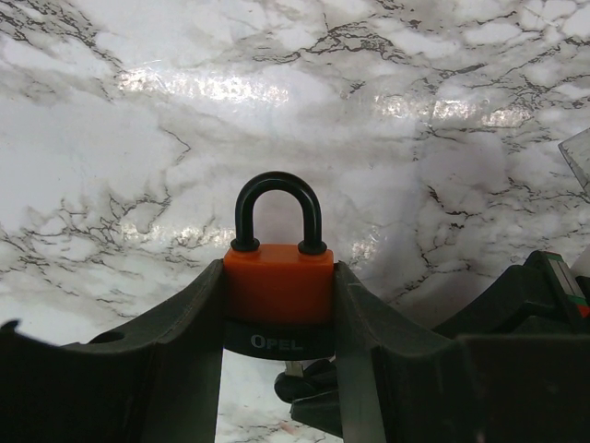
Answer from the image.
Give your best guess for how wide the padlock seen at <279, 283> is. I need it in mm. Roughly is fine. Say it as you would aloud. forty millimetres
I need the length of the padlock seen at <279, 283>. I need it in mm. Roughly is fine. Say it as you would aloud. sixty-nine millimetres
